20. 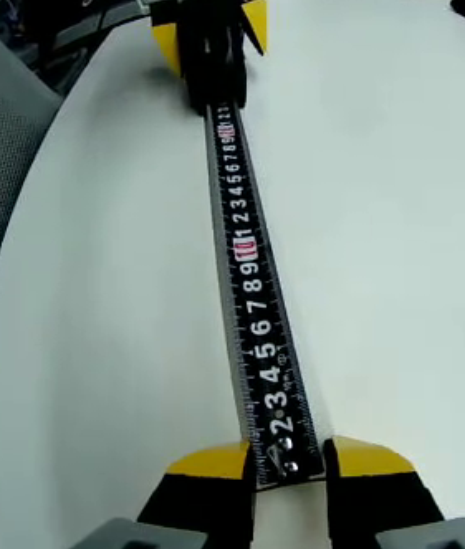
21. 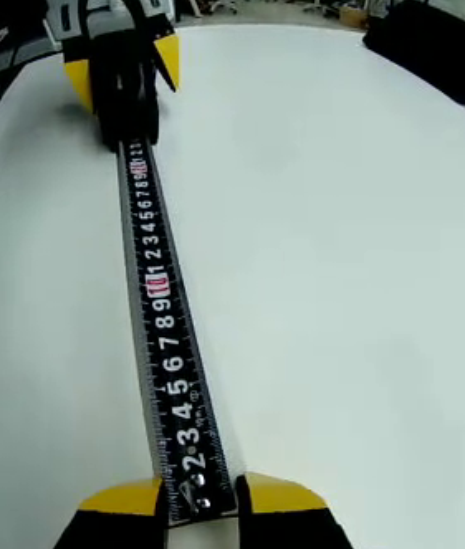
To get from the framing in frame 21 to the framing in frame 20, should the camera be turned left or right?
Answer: left
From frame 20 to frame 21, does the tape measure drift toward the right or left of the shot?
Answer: left
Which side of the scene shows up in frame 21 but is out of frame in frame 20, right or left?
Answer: right
